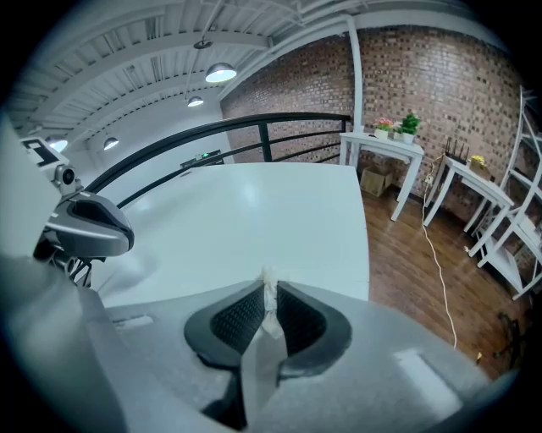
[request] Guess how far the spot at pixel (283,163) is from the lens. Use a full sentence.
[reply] The distance from the camera to the spot at pixel (283,163) is 39.6 centimeters.
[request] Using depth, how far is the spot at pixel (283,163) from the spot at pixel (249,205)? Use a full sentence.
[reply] The spot at pixel (283,163) and the spot at pixel (249,205) sit about 23.8 centimeters from each other.
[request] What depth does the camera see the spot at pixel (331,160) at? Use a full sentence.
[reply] From the look of it, the spot at pixel (331,160) is 208.9 centimeters from the camera.
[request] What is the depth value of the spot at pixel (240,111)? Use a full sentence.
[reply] Measured from the camera, the spot at pixel (240,111) is 341.1 centimeters away.
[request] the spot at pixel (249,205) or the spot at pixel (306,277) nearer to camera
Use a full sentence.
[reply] Looking at the spot at pixel (249,205) and the spot at pixel (306,277), what sits nearer the lens is the spot at pixel (306,277).
